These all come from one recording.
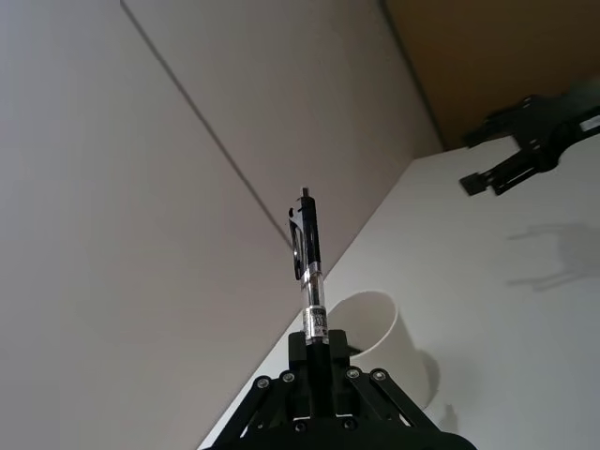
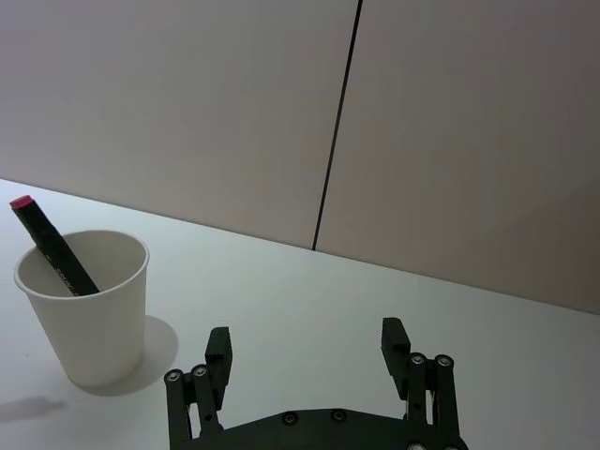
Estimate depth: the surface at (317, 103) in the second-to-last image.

0.730 m

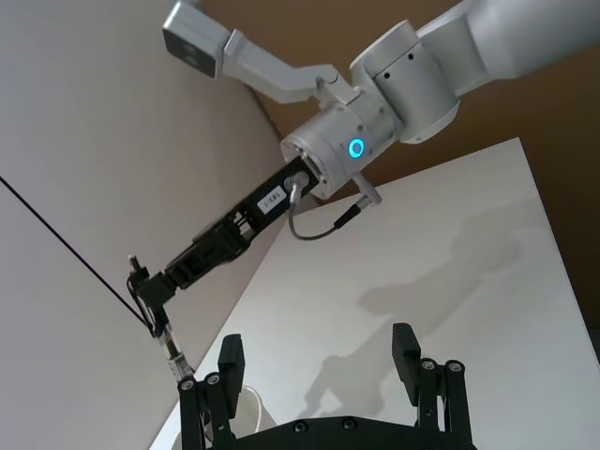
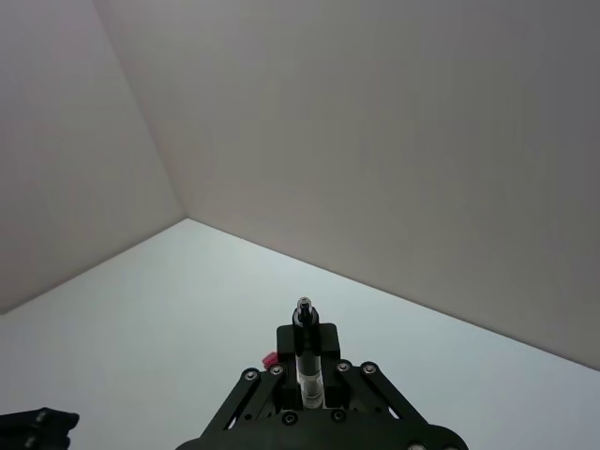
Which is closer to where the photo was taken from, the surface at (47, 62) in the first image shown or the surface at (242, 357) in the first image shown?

the surface at (47, 62) in the first image shown

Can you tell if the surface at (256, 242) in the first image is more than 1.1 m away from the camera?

no

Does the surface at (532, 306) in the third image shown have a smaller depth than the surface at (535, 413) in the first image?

no

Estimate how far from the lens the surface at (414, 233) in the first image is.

0.644 m

